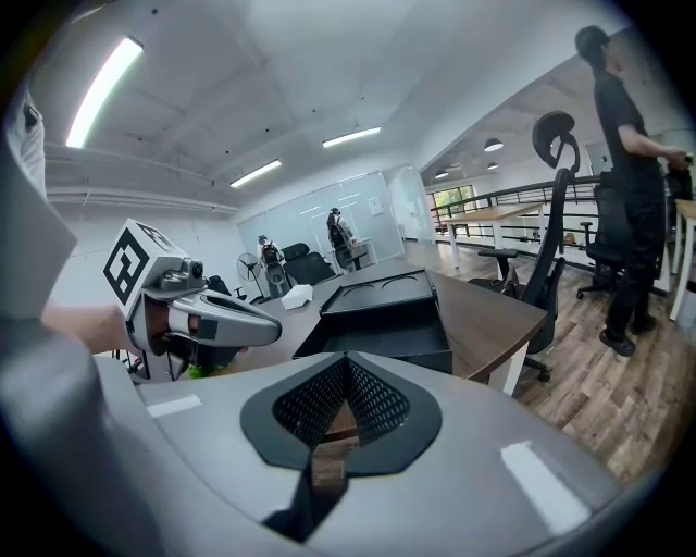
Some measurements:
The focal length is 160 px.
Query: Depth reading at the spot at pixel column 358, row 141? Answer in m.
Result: 3.53 metres
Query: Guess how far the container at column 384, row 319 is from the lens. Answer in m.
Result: 0.31 metres
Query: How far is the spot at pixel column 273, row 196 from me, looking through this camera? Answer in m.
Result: 3.93 metres
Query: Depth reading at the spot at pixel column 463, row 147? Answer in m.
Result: 2.99 metres
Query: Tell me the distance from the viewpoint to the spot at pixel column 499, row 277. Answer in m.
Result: 1.40 metres
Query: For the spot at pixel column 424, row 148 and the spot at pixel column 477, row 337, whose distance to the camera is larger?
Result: the spot at pixel column 424, row 148
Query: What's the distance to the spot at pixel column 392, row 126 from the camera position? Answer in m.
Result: 3.26 metres
